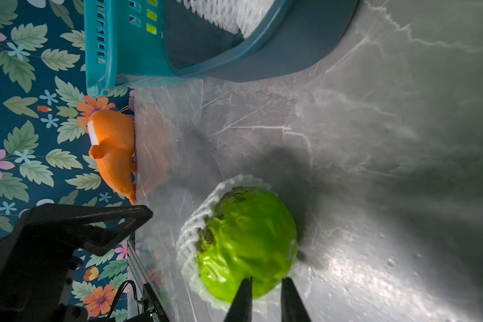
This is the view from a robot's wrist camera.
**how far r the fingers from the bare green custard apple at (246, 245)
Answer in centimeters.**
2.6 centimetres

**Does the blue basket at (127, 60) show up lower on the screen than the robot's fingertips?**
no

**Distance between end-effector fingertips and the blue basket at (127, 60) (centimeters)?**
19.0 centimetres

